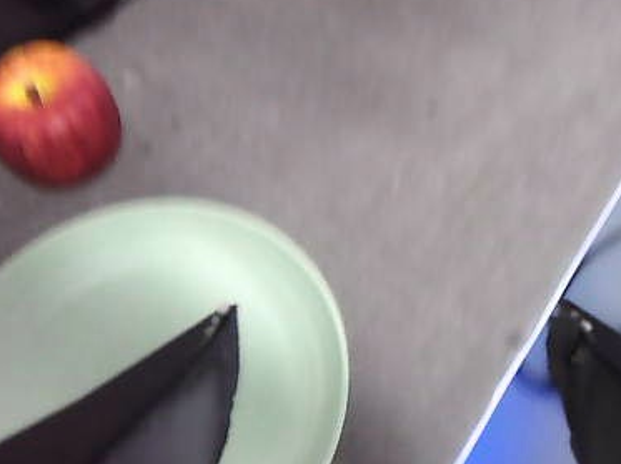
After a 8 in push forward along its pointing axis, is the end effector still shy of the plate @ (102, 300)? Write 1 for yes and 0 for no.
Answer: 1
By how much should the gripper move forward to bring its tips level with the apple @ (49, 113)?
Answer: 28 cm.
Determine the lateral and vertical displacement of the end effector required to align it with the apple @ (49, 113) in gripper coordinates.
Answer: Left: 19 cm / down: 4 cm.
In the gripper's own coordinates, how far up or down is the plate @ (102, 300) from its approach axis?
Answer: Down: 14 cm.
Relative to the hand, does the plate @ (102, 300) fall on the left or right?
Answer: Left.
